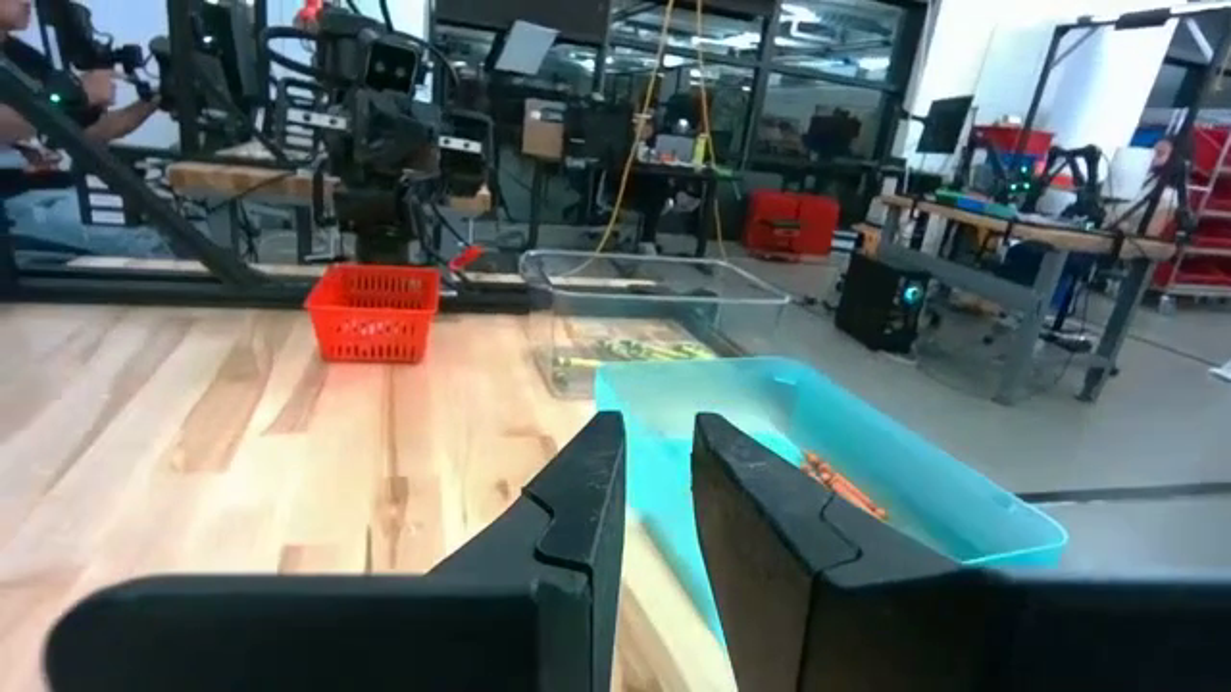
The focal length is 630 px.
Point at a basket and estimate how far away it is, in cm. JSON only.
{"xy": [356, 289], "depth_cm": 66.3}
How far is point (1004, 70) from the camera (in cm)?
431.8
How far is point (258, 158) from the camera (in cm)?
164.4
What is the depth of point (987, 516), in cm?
36.7
